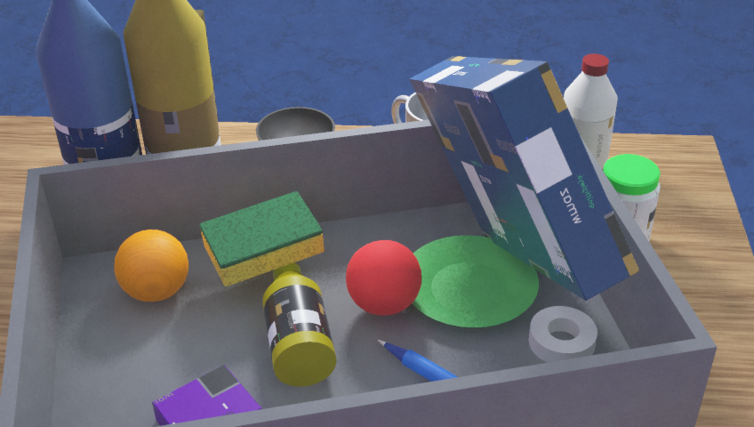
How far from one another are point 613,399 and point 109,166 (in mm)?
577

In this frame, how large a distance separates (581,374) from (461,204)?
0.400m

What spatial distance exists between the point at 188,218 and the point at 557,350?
0.441 metres

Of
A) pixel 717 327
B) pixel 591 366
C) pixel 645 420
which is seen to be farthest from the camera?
pixel 717 327

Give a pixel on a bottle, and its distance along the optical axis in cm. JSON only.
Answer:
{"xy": [298, 328], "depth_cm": 96.3}

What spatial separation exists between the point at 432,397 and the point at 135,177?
1.491 feet

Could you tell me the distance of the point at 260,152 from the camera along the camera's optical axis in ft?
3.647

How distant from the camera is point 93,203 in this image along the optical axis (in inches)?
43.63

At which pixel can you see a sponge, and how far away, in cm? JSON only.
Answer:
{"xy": [261, 237], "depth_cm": 104.6}

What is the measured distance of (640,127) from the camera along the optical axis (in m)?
2.481

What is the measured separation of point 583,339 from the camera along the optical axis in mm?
1006

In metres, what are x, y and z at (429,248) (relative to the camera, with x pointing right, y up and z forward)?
(0.059, -0.039, 1.125)

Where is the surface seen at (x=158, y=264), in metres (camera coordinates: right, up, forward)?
(-0.226, -0.053, 1.038)

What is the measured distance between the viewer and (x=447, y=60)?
1101 millimetres

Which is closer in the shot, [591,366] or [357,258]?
[591,366]

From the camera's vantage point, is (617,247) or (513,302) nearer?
(617,247)

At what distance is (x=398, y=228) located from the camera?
1178 mm

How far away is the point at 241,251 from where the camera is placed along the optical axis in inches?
40.64

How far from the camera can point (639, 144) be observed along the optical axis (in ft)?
4.306
